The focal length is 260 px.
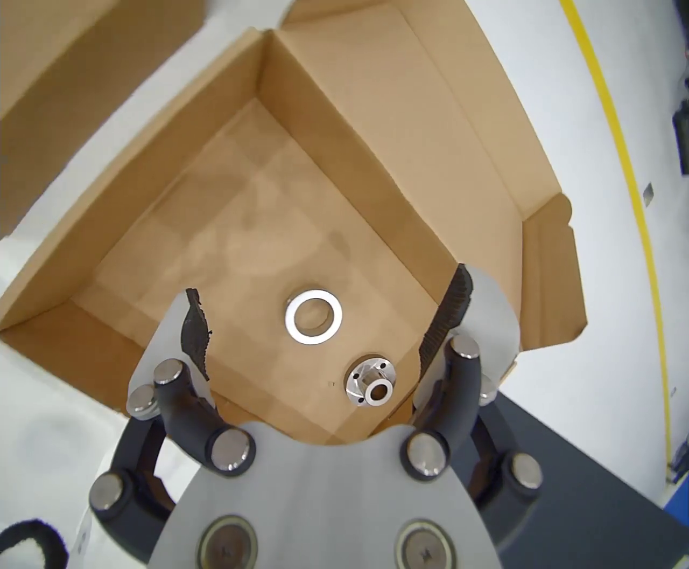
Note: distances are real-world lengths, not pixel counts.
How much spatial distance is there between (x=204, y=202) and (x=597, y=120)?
1950mm

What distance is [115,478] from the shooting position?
0.062 meters

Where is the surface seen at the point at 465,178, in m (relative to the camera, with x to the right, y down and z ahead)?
(0.127, -0.090, 0.237)

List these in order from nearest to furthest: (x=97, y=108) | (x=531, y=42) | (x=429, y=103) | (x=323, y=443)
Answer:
(x=97, y=108), (x=429, y=103), (x=323, y=443), (x=531, y=42)

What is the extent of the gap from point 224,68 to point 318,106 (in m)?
0.053

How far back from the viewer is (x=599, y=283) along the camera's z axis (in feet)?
4.974

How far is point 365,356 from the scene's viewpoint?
261 mm

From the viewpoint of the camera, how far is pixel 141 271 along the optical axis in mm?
190

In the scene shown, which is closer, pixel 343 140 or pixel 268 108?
pixel 343 140

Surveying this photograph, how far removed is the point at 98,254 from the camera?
0.169 metres

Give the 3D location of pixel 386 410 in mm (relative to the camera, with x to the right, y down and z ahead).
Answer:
(61, 150, 283)

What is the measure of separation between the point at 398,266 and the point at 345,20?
0.639ft

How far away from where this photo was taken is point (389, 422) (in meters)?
0.278

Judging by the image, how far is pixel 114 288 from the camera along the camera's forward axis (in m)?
0.186

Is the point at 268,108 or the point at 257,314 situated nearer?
the point at 268,108

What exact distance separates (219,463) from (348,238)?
195 millimetres

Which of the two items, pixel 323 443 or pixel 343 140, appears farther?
pixel 323 443

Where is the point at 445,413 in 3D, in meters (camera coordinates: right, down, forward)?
(0.030, 0.036, 0.065)

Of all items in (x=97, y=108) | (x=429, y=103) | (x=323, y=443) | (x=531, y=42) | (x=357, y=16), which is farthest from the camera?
(x=531, y=42)

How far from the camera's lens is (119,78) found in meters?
0.149

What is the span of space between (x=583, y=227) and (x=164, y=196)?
196.4 centimetres

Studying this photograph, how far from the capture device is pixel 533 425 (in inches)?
25.90

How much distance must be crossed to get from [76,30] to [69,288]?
14.7cm
